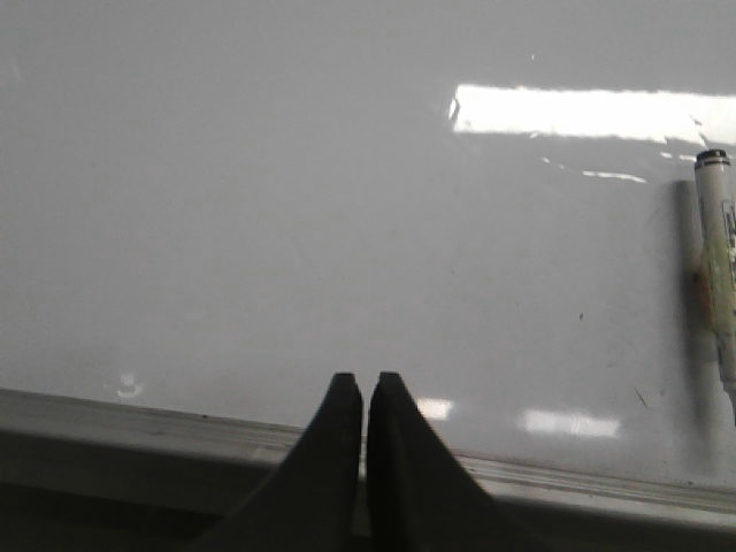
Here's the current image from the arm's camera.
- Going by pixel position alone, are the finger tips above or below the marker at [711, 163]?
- Below.
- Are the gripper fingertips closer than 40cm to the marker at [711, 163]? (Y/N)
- Y.
